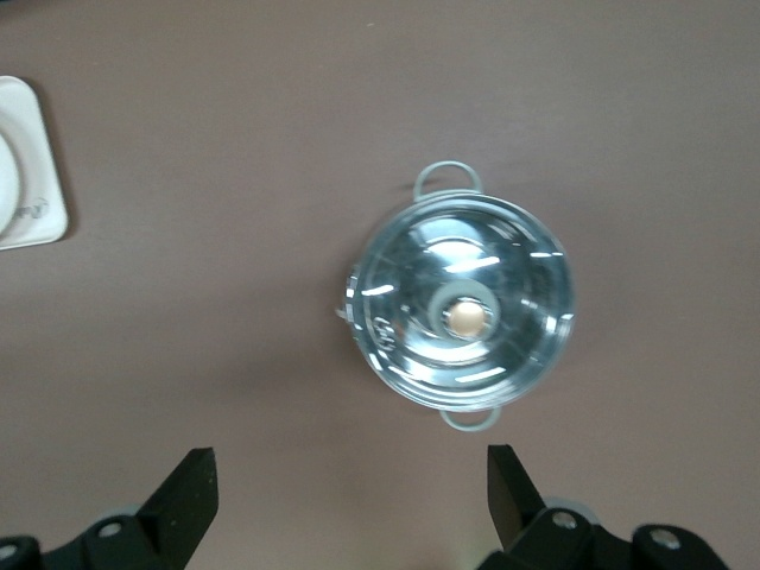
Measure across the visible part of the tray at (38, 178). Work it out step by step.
True span ≈ 20.4 cm
Opposite edges: (34, 93), (34, 245)
Span in pixels = 245 - 93 = 152 px
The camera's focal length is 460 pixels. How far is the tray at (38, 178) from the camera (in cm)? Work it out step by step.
Depth = focal length × true span / span in pixels = 460 × 20.4 / 152 = 61.7 cm
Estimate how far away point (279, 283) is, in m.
0.636
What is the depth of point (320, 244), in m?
0.624
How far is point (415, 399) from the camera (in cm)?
52.1
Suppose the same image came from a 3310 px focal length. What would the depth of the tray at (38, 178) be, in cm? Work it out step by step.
Depth = focal length × true span / span in pixels = 3310 × 20.4 / 152 = 444.2 cm
